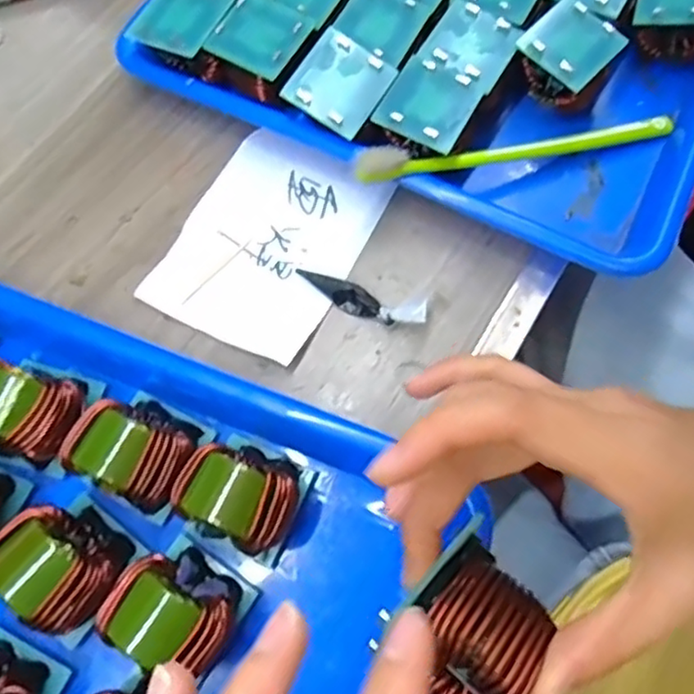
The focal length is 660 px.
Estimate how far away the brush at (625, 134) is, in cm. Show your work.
Opposite edges: (353, 168), (674, 122)
True size across the view ≈ 17.8 cm
Size in pixels = sqrt((674 - 353)^2 + (168 - 122)^2) = 324 px
Depth = focal length * true size / size in pixels = 660 * 17.8 / 324 = 36.3 cm
